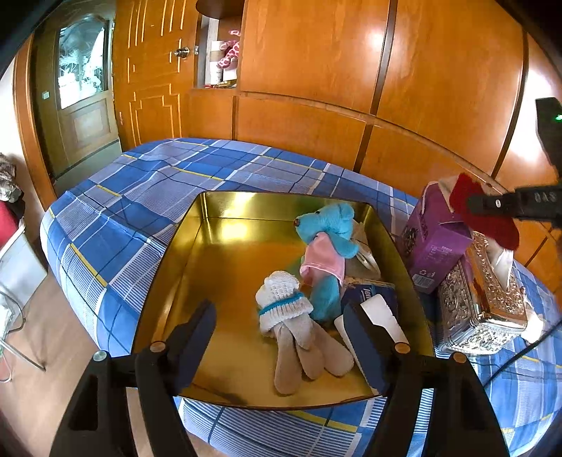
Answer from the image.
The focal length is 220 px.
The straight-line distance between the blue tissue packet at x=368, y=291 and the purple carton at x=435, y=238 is 10.2 cm.
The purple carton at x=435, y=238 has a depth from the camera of 20.2 cm.
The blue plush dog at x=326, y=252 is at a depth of 23.0 cm.
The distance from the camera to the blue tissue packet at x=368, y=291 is 22.5 cm.
